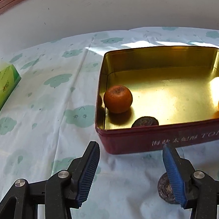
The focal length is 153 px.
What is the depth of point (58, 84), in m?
0.30
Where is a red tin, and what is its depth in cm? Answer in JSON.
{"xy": [179, 139], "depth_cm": 16.7}
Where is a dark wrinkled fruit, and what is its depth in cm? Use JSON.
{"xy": [145, 121], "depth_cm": 18.5}
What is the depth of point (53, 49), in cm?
43.9
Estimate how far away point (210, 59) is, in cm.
28.7
